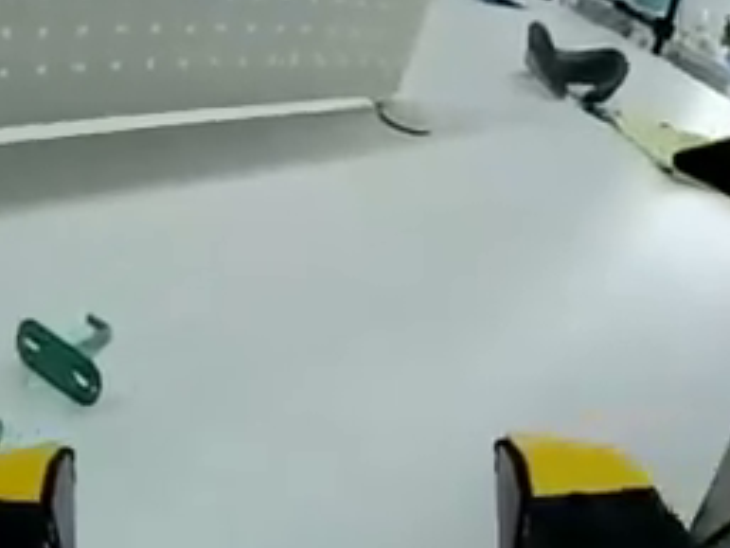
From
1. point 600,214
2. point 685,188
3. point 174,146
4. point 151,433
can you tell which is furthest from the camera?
point 685,188

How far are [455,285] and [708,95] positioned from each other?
4.966ft

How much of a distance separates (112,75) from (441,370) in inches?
10.81

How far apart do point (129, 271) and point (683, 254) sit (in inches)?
19.43

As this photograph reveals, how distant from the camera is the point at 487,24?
1.082m

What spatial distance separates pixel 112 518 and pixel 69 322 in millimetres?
99

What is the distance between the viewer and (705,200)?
68.7 centimetres

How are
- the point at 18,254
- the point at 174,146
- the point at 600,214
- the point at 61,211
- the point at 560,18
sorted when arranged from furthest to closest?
the point at 560,18
the point at 600,214
the point at 174,146
the point at 61,211
the point at 18,254

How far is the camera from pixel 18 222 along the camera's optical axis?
11.04 inches

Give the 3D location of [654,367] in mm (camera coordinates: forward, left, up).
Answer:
(371, -196, -69)

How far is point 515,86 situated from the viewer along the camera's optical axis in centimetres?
78.1

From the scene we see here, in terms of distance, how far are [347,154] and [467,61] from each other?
0.434 meters

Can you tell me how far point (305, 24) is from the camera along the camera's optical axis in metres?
0.436

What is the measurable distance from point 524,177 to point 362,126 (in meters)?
0.158

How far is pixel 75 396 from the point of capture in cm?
21.8

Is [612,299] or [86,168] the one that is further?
[612,299]

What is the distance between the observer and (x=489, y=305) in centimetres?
36.7

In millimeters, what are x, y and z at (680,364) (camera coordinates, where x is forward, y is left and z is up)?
(383, -224, -72)

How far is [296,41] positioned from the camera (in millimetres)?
443

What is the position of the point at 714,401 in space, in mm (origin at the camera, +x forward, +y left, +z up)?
(360, -242, -97)

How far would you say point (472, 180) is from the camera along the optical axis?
49.8cm

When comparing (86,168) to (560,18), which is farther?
(560,18)

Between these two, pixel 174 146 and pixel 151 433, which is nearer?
pixel 151 433
